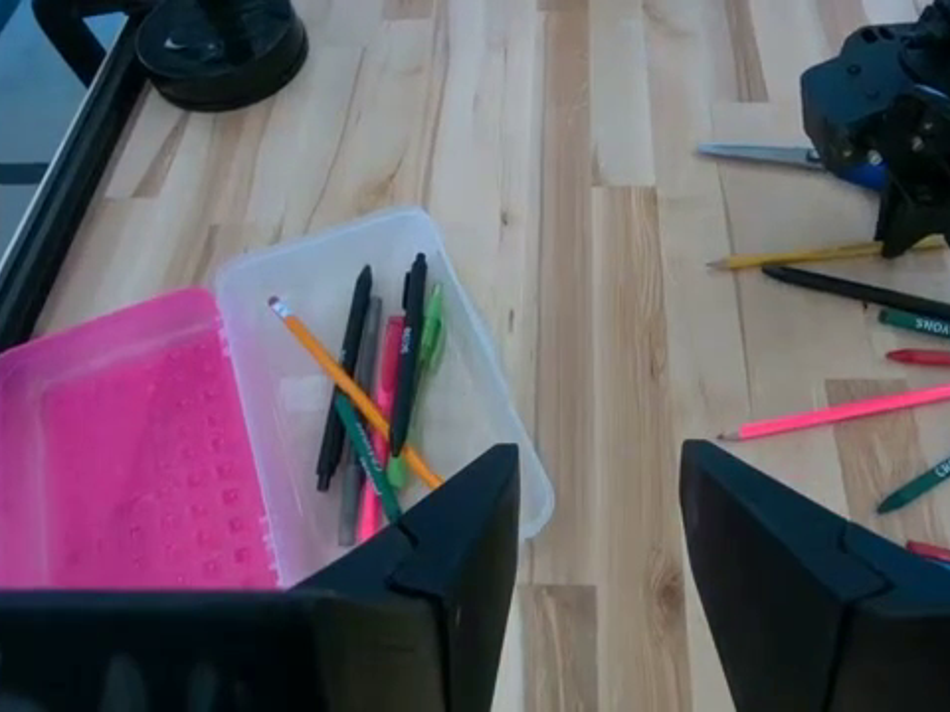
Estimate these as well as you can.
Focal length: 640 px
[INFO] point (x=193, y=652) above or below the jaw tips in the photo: below
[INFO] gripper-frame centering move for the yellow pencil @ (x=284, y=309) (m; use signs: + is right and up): (-0.165, -0.044)
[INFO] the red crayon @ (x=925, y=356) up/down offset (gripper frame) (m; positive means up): -0.066
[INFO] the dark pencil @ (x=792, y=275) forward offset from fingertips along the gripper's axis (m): 0.291
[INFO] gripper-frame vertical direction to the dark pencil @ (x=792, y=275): down
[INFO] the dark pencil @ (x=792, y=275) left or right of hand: right
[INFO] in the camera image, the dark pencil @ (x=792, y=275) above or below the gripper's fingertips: above
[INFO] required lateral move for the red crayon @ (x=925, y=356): right
